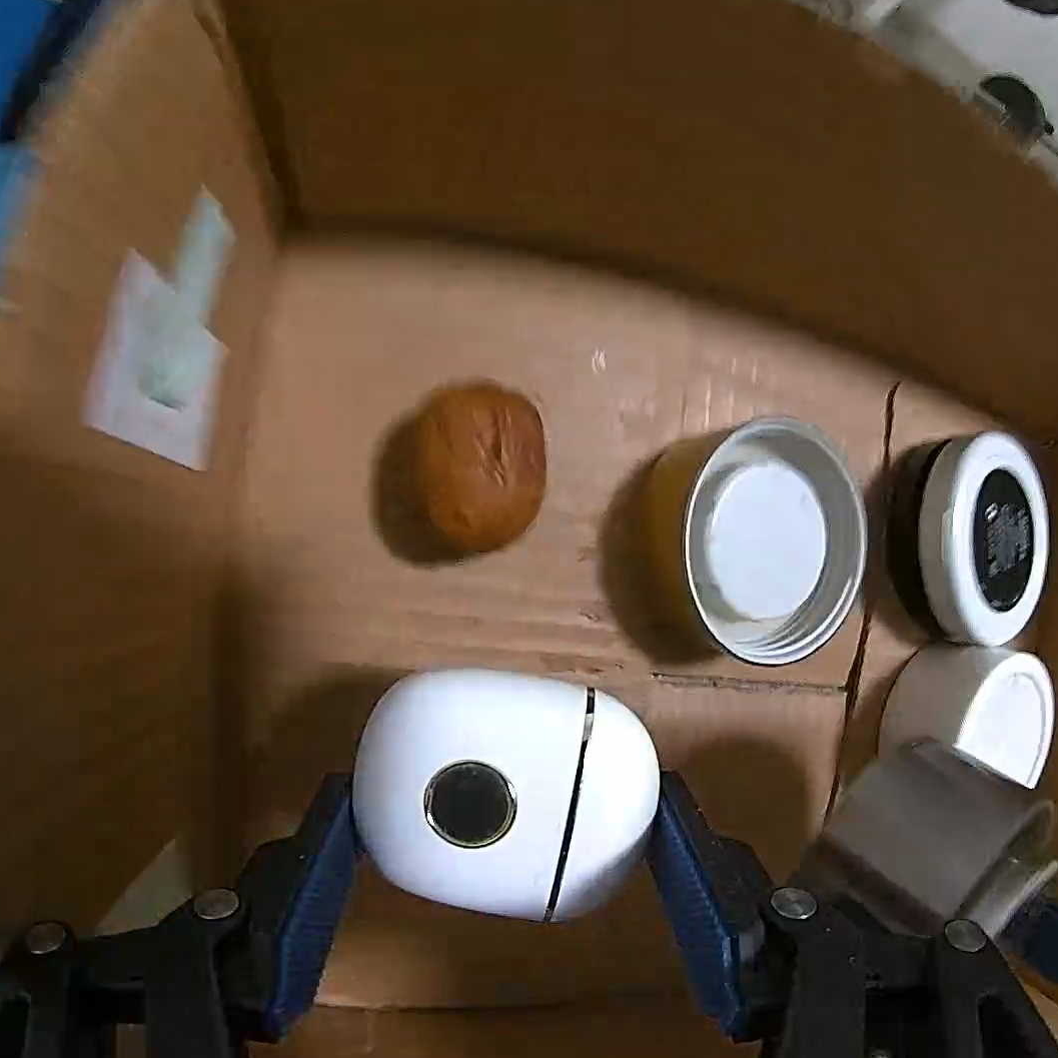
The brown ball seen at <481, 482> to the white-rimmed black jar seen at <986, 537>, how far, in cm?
around 15.7 centimeters
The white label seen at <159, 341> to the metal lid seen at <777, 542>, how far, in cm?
around 14.4 centimeters
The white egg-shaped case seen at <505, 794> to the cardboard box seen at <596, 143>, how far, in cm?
around 12.6 centimeters
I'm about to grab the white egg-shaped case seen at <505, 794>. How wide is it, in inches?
around 1.8 inches
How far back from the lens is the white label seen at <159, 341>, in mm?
around 86 millimeters
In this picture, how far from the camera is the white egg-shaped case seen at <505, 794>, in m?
around 0.086 meters
